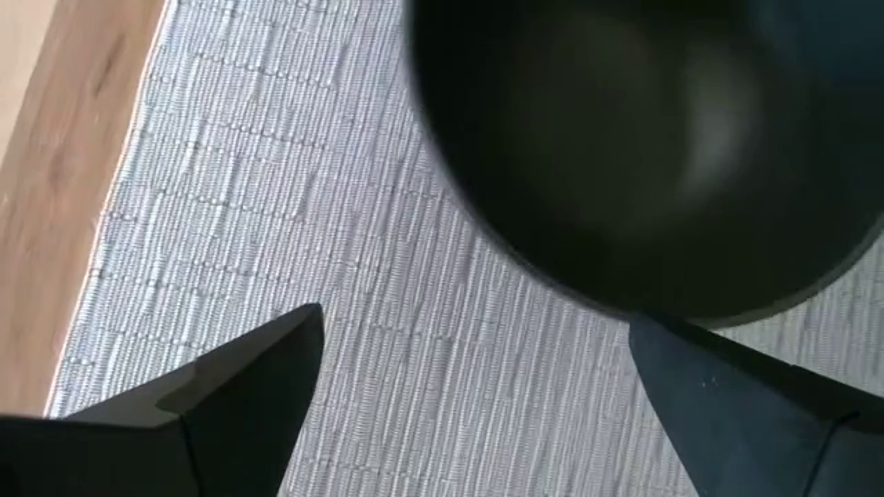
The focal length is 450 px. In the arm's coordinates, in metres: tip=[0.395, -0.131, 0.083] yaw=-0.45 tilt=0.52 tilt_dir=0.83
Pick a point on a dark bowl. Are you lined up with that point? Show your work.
Dark bowl: at (658, 129)
Where the gripper would land: (440, 326)
Offset right in the picture: about 0.083 m
Offset up in the picture: about 0.077 m
Picture right, in the arm's axes = (cos(yaw), sin(yaw)) = (cos(-0.45), sin(-0.45)) = (0.900, -0.435)
Picture up, in the arm's axes = (-sin(yaw), cos(yaw)) = (0.435, 0.900)
Move = offset right * picture right + offset up * picture up = 0.083 * (0.900, -0.435) + 0.077 * (0.435, 0.900) = (0.108, 0.033) m
Target = tip + move = (0.395, -0.131) + (0.108, 0.033) = (0.503, -0.098) m
Length of the move = sqrt(0.108^2 + 0.033^2) = 0.113 m
Lined up (within 0.02 m)? 0.113 >= 0.02, so no
